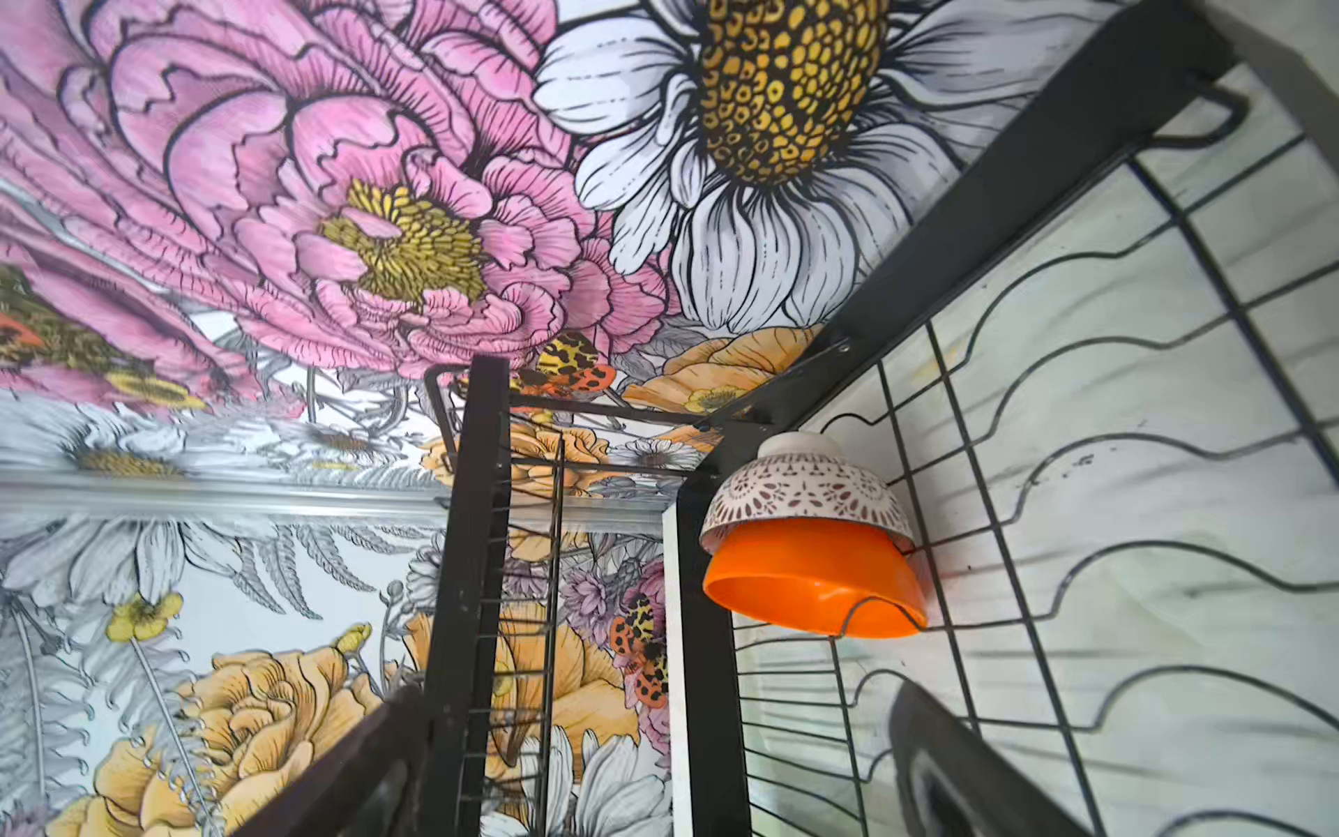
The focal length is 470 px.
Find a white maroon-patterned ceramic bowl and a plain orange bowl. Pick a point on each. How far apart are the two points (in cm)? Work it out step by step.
White maroon-patterned ceramic bowl: at (797, 480), depth ≈ 22.8 cm
Plain orange bowl: at (792, 573), depth ≈ 20.9 cm
Difference in the image plane ≈ 3.8 cm
Depth difference = 22.8 - 20.9 = 1.9 cm
Distance = √(difference in the image plane² + depth difference²) = √(3.8² + 1.9²) = 4.2 cm
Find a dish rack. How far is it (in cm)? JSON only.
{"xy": [783, 754], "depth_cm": 34.3}
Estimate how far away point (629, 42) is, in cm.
18.8
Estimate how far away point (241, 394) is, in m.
0.435
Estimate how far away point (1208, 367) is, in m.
0.142
